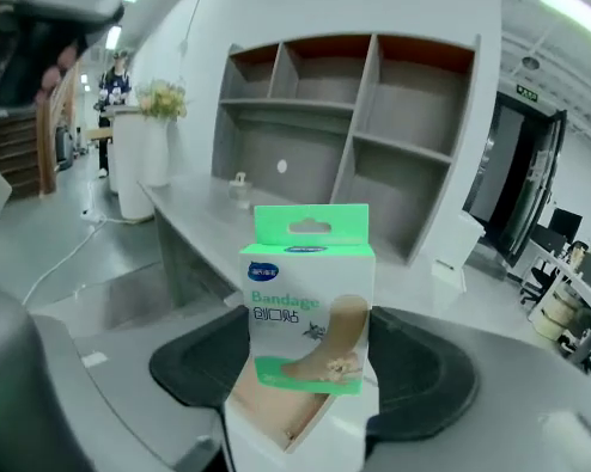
Work out how far the spot at pixel <389, 264> is from the camera's viewpoint. Answer: 411mm
Point to a bandage box. Answer: <308, 300>
Find the depth of the spot at pixel <205, 85>. Answer: 817mm
